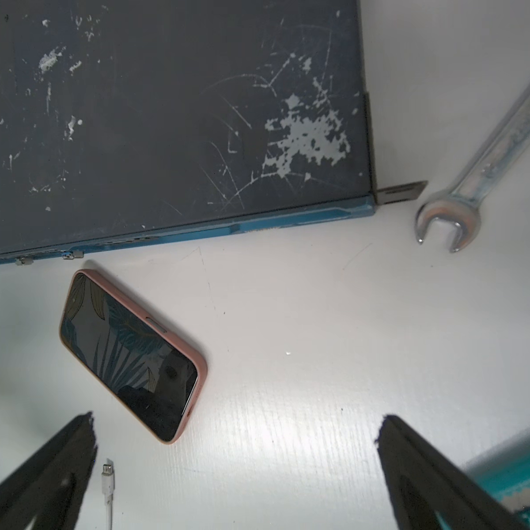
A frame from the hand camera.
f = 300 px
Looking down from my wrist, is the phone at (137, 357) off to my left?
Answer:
Yep.
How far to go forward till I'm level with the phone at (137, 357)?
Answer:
Ignoring sideways offset, the phone at (137, 357) is ahead of the fingertips along the approach axis by 0.119 meters.
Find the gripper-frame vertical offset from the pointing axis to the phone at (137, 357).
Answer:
The up/down move of the end effector in its own frame that lines it up with the phone at (137, 357) is 0.084 meters down.
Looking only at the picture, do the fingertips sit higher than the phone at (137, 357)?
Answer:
Nope.
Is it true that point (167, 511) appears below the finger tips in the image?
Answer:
Yep.
